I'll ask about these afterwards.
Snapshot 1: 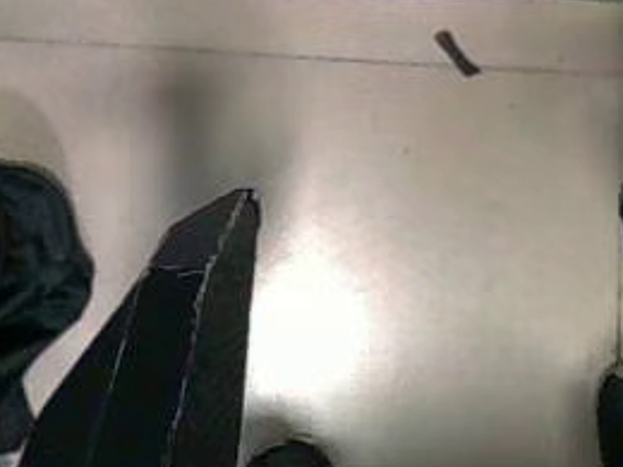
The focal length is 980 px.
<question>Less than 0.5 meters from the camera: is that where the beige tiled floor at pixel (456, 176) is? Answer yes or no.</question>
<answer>no</answer>
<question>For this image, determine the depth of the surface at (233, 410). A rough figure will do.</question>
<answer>0.10 meters</answer>
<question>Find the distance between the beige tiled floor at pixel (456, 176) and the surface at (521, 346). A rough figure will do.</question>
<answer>0.13 meters</answer>
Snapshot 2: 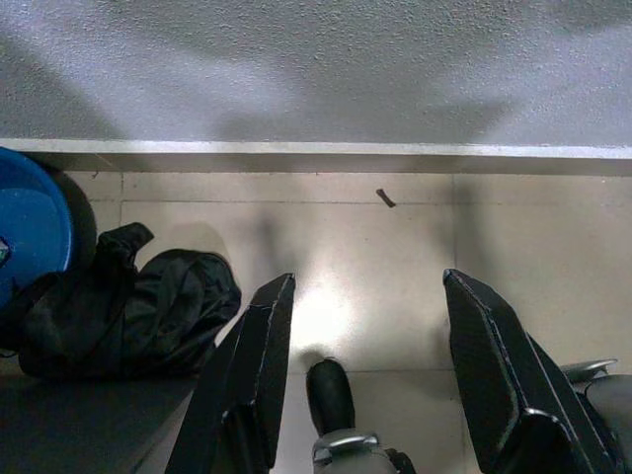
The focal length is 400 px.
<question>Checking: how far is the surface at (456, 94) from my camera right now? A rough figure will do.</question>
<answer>0.45 meters</answer>
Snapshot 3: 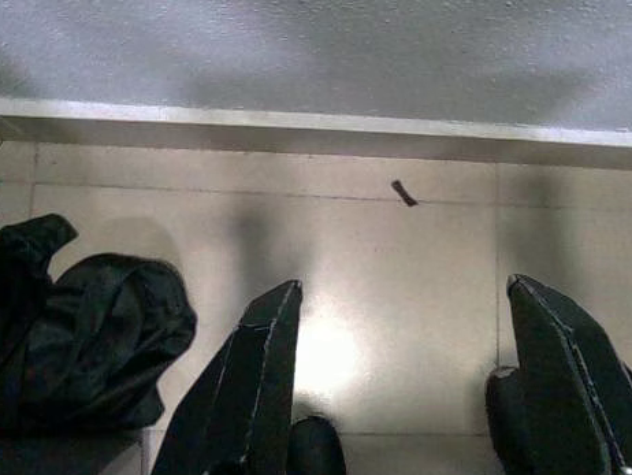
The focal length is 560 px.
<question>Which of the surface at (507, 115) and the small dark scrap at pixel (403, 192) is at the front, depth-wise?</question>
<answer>the surface at (507, 115)</answer>
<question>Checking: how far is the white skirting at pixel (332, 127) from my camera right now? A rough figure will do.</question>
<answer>0.60 meters</answer>
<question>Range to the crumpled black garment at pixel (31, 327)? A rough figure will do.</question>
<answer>0.60 meters</answer>
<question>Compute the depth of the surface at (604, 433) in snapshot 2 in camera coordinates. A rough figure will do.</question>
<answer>0.33 meters</answer>
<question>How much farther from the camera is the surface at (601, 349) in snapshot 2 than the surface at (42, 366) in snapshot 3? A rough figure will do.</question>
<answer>0.12 meters</answer>
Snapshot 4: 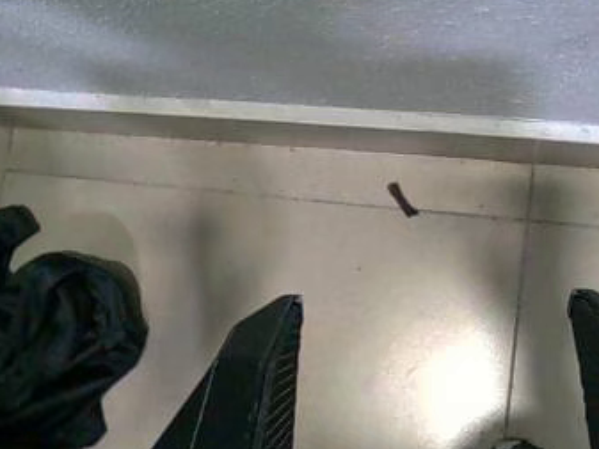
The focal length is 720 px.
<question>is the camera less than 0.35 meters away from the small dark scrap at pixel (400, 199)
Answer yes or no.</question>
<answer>no</answer>
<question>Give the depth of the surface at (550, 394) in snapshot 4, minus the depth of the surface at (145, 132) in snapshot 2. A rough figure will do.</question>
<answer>0.09 meters</answer>
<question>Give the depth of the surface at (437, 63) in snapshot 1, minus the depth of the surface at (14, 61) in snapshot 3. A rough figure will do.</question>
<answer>0.21 meters</answer>
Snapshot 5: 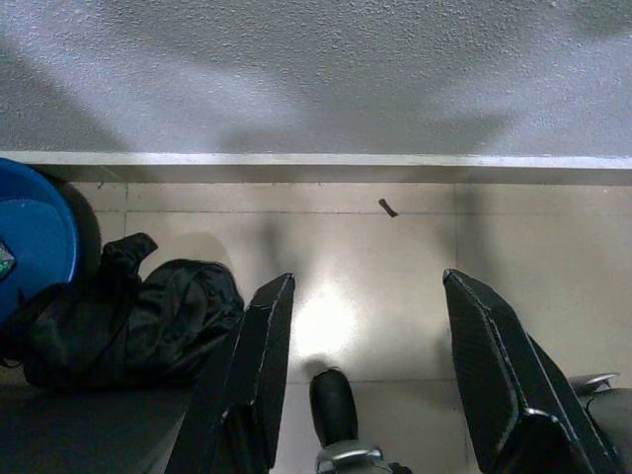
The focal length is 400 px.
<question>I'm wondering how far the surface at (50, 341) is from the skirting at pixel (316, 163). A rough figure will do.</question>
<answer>0.43 meters</answer>
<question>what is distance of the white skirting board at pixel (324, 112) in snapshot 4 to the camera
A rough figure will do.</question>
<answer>0.62 meters</answer>
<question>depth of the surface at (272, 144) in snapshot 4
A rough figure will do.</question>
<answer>0.75 meters</answer>
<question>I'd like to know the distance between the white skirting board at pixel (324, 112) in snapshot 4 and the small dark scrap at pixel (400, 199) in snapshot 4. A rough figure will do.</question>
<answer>0.14 meters</answer>
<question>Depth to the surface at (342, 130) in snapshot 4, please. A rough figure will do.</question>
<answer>0.65 meters</answer>
